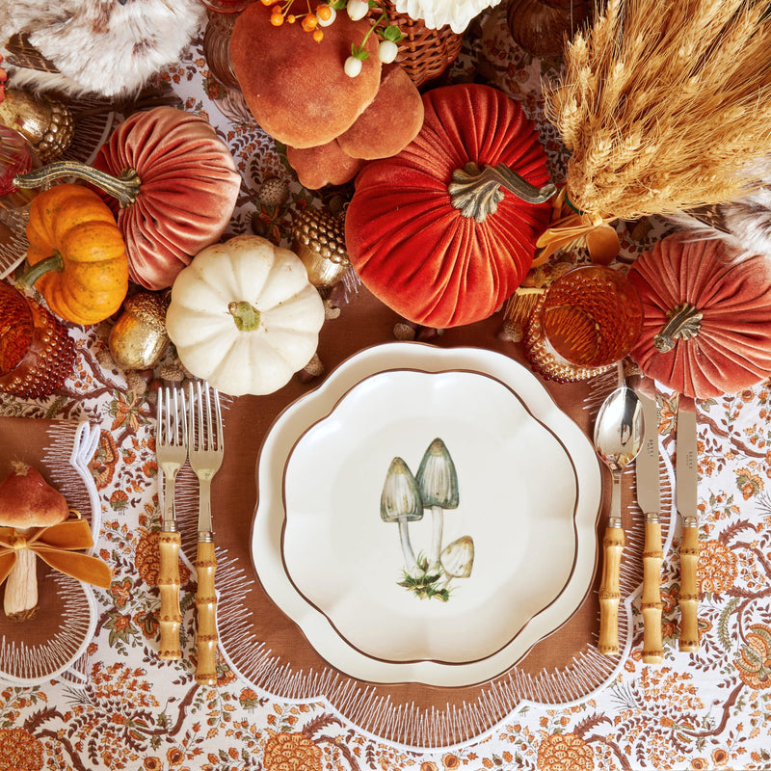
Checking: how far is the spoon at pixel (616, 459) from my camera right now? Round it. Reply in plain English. Somewhere near 68 cm.
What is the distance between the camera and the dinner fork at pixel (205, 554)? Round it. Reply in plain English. Looks like 66 cm.
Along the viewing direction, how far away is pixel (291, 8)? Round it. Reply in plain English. The depth is 53 cm.
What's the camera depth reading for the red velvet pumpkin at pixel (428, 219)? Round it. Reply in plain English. Around 59 cm.
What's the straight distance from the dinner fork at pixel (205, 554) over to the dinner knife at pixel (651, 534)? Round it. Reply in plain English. I get 34 cm.
